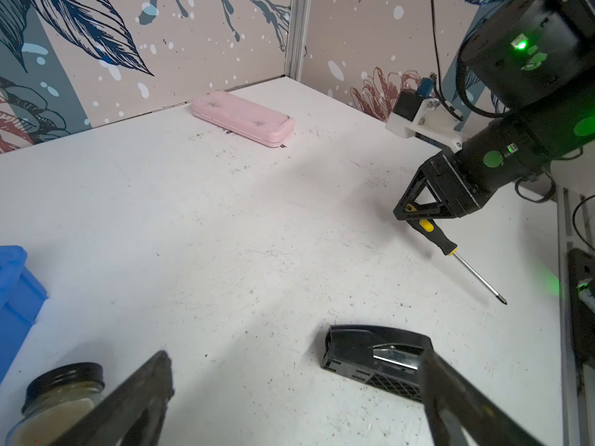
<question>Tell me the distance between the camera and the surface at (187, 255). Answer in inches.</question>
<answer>11.5 inches</answer>
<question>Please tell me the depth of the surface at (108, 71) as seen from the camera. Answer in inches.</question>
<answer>17.4 inches</answer>
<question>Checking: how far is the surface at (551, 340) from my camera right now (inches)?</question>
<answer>11.6 inches</answer>
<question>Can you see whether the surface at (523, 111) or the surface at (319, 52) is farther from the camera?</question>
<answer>the surface at (319, 52)</answer>
